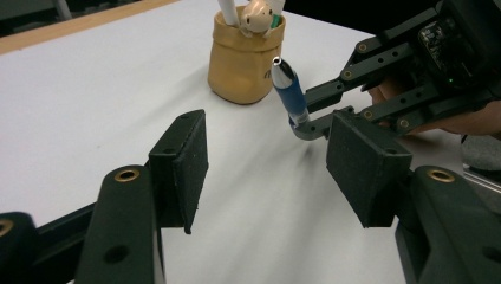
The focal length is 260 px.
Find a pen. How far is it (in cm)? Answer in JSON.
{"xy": [294, 108], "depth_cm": 15.4}
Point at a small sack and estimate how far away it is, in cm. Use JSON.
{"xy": [242, 55], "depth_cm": 24.2}
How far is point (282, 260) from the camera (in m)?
0.165
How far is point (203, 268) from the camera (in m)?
0.158
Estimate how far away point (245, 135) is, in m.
0.246
